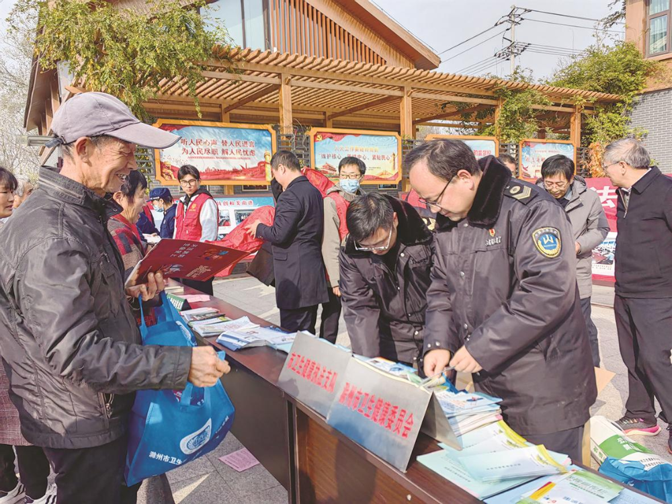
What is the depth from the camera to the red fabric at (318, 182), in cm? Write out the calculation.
Edge pixels: (303, 167), (327, 193)
Actual span parallel to the image plane: about 33.9 cm
Span in pixels = sqrt((327 - 303)^2 + (193 - 167)^2) = 35 px
Focal length: about 450 px
Depth = focal length * actual span / span in pixels = 450 * 33.9 / 35 = 435.9 cm
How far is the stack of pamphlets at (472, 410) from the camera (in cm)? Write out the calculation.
Edge pixels: (438, 400), (500, 400)
Actual span parallel to the image plane: about 19.4 cm
Span in pixels = 500 - 438 = 62 px
Depth = focal length * actual span / span in pixels = 450 * 19.4 / 62 = 140.8 cm
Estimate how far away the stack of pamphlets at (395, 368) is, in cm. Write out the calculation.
Edge pixels: (367, 361), (417, 374)
Actual span parallel to the image plane: about 18.0 cm
Span in pixels = sqrt((417 - 367)^2 + (374 - 361)^2) = 52 px
Depth = focal length * actual span / span in pixels = 450 * 18.0 / 52 = 155.8 cm
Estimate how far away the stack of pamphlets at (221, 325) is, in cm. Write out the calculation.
Edge pixels: (193, 330), (255, 323)
Actual span parallel to the image plane: about 37.3 cm
Span in pixels = sqrt((255 - 193)^2 + (330 - 323)^2) = 62 px
Depth = focal length * actual span / span in pixels = 450 * 37.3 / 62 = 270.7 cm
